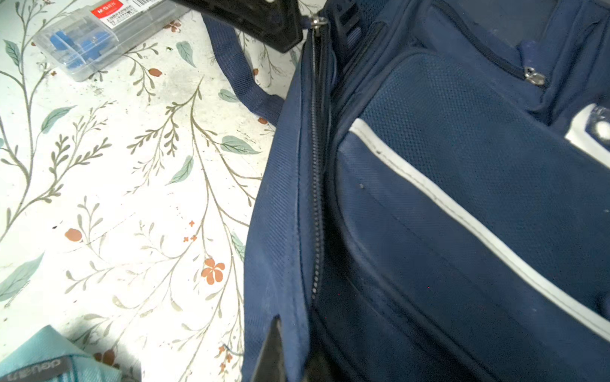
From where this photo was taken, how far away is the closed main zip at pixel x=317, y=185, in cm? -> 9.5
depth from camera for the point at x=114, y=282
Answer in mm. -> 152
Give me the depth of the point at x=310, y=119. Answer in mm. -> 107
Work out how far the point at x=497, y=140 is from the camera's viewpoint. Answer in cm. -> 15.6
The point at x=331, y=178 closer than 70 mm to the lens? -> no
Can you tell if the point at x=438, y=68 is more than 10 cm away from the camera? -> yes
